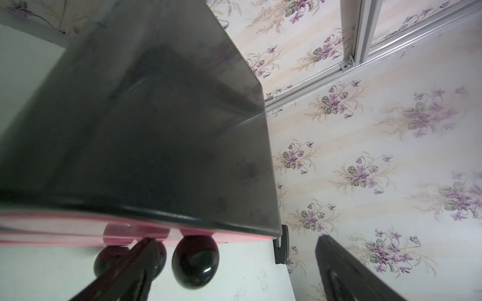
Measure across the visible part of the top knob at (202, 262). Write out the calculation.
Actual size ~ 2.9 cm
Opposite edges: (171, 262), (219, 262)
Apparent size = 219 - 171 = 48 px
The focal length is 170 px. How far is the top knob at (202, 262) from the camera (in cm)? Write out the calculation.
Distance = focal length * actual size / apparent size = 170 * 2.9 / 48 = 10.3 cm
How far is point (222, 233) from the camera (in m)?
0.105
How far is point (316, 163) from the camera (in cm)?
60.2
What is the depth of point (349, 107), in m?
0.557
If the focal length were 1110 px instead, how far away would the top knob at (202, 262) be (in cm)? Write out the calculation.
Distance = focal length * actual size / apparent size = 1110 * 2.9 / 48 = 67.1 cm
